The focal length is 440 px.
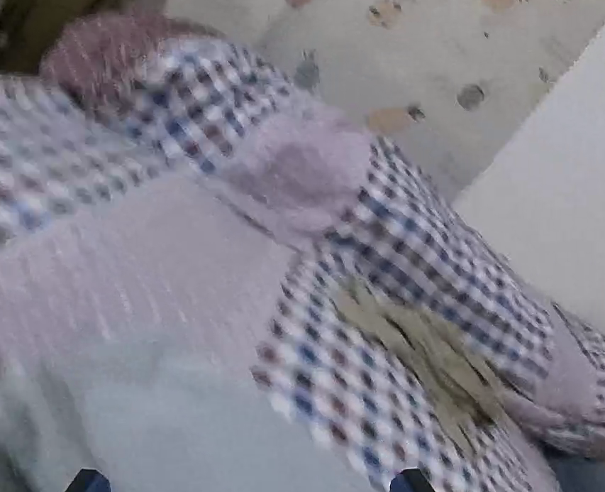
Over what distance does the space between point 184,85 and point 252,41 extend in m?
0.59

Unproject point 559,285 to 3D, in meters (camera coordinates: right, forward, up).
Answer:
(0.925, 1.389, -0.082)

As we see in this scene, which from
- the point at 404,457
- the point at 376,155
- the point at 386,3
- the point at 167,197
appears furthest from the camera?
the point at 386,3

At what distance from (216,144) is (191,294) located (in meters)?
0.41

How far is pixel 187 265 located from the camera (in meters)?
0.47

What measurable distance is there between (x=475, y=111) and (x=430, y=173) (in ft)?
0.84

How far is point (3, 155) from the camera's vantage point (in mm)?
384

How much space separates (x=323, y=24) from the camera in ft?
3.94

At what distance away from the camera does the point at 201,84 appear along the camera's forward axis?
2.440 ft

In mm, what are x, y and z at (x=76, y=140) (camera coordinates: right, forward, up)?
(-300, 541, 163)

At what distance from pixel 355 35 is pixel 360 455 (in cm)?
117.5

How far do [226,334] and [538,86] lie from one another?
1.34m

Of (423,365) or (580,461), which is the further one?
(580,461)

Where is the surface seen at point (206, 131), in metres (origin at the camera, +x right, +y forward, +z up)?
(-0.163, 0.754, 0.209)

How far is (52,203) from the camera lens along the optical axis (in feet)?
1.24

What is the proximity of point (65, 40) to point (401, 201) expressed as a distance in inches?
28.44

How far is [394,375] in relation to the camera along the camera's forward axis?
624 millimetres

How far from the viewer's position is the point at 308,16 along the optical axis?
119.4cm

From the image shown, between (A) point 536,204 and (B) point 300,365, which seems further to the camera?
(A) point 536,204

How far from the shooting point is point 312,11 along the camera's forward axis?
3.896ft

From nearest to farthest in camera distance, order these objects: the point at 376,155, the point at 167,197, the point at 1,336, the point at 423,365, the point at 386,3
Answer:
the point at 1,336 < the point at 167,197 < the point at 423,365 < the point at 376,155 < the point at 386,3

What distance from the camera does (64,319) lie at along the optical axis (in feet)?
0.89

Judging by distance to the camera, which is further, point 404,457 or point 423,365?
point 423,365
